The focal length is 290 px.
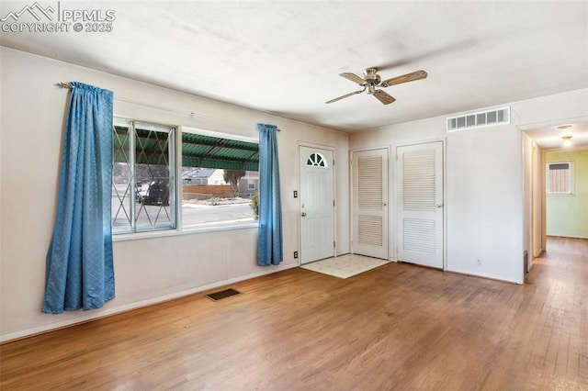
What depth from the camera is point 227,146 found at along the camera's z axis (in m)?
4.40

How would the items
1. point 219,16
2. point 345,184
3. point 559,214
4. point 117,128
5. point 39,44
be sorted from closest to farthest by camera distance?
point 219,16 < point 39,44 < point 117,128 < point 345,184 < point 559,214

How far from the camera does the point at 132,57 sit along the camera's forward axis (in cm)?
273

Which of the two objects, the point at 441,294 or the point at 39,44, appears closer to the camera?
the point at 39,44

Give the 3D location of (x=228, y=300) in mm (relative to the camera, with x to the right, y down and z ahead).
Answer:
(-819, 1312, 3561)

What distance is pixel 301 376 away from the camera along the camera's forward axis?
2.10 m

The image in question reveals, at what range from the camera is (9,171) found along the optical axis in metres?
2.58

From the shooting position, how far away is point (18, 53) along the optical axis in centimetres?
261

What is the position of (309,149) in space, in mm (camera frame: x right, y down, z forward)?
(285, -871, 5363)

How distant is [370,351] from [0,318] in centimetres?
327

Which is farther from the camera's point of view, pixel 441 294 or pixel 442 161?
pixel 442 161

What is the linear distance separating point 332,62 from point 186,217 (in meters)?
2.68

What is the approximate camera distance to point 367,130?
230 inches

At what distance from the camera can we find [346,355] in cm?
236

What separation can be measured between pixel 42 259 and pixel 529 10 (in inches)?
180

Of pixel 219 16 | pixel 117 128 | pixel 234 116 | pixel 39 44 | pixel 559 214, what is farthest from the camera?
pixel 559 214

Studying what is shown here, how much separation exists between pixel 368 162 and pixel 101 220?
4644 mm

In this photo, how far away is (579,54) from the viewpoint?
2.71m

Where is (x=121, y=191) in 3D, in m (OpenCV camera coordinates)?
(-2.01, -0.05, 3.32)

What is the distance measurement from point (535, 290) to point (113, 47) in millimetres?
5605

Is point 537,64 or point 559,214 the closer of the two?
point 537,64

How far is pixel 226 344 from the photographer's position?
101 inches

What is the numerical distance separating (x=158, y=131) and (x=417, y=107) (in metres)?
3.71
